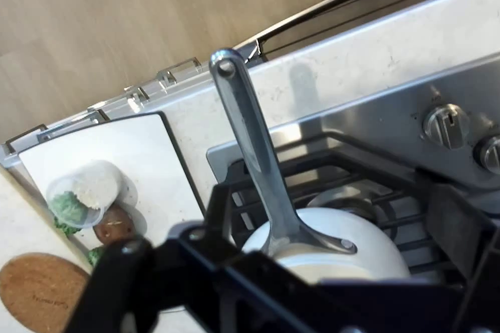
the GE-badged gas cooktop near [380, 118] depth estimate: 0.404 m
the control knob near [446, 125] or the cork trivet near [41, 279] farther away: The cork trivet
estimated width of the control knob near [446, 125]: 0.047 m
